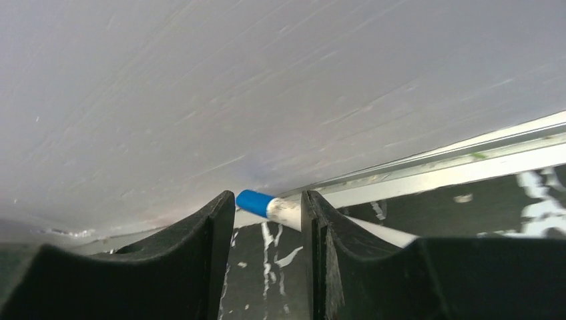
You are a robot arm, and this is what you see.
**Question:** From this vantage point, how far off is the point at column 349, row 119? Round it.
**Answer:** Approximately 0.14 m

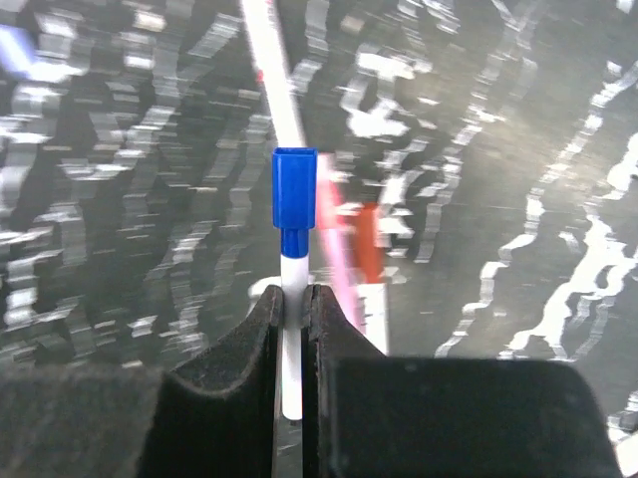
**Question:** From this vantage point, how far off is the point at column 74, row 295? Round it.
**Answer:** Approximately 0.29 m

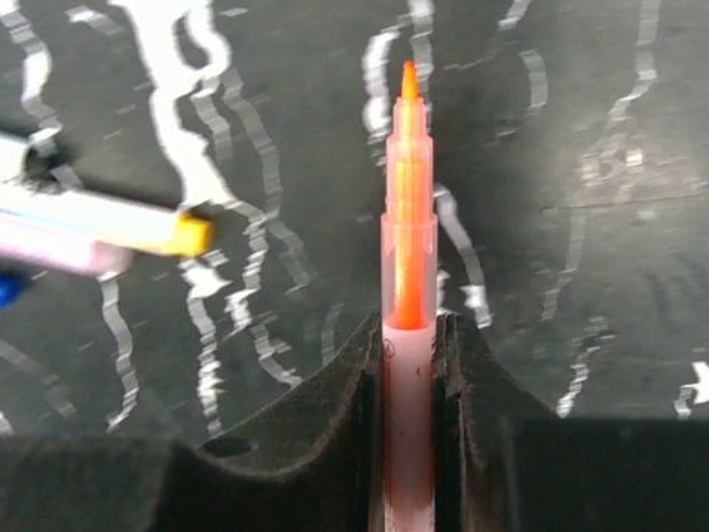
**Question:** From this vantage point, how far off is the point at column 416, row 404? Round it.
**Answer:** Approximately 0.12 m

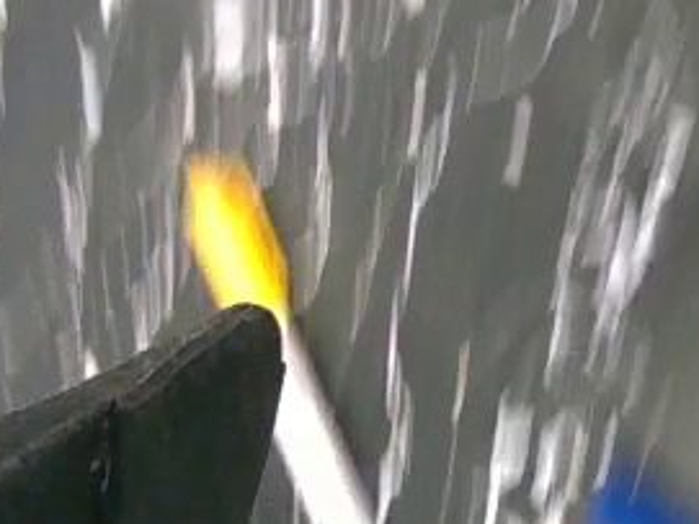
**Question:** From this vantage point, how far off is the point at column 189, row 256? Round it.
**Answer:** Approximately 0.31 m

